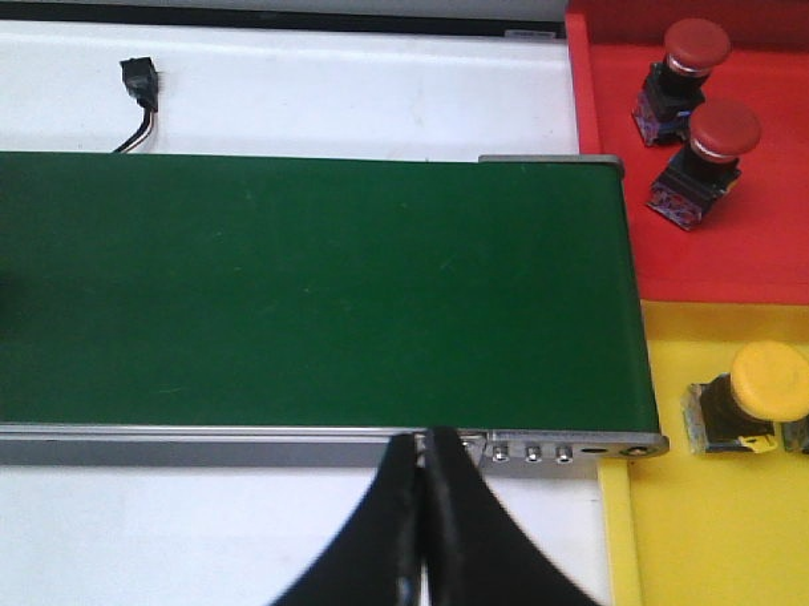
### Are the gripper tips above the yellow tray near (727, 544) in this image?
yes

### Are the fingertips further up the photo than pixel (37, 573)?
yes

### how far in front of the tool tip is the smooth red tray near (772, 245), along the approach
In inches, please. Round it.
12 in

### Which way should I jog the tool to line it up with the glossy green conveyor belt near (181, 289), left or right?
left

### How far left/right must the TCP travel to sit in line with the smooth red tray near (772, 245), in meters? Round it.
right: 0.21 m

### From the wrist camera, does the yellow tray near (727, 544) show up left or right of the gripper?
right

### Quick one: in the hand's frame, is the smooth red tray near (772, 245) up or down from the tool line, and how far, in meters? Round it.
down: 0.04 m

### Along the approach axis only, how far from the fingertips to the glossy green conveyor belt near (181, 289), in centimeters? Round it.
20 cm

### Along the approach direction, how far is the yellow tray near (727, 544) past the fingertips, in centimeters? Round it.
17 cm

